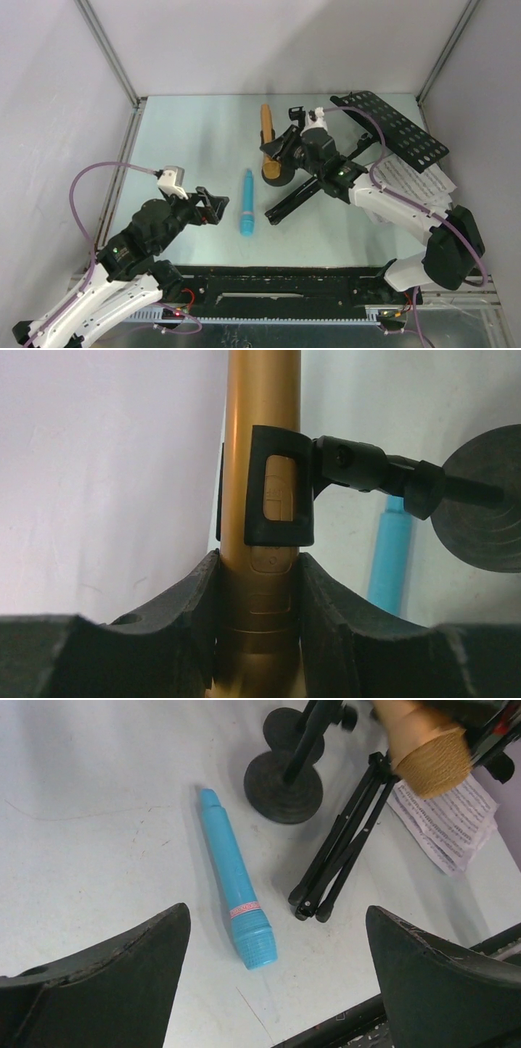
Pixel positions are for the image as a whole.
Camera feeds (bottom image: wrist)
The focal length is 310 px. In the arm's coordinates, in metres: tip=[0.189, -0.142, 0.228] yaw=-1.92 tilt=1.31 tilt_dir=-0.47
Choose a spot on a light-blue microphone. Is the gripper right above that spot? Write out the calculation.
Light-blue microphone: at (237, 888)
Spot straight below the gripper: (195, 966)
Gap right in the image ≈ 0.033 m
Gap up in the image ≈ 0.083 m
Image right, in the arm's axes = (cos(yaw), sin(yaw)) = (cos(-1.92), sin(-1.92)) = (-0.342, -0.940)
Image up, in the arm's axes = (-sin(yaw), cos(yaw)) = (0.940, -0.342)
Move = gap right · image right + gap up · image up = 0.033 · (-0.342, -0.940) + 0.083 · (0.940, -0.342) = (0.067, -0.059) m
Goal = tip + move = (0.189, -0.142) + (0.067, -0.059) = (0.256, -0.201) m
Length of the move = √(0.067² + (-0.059)²) = 0.089 m
Lined up (within 0.02 m)? 0.089 ≥ 0.02, so no
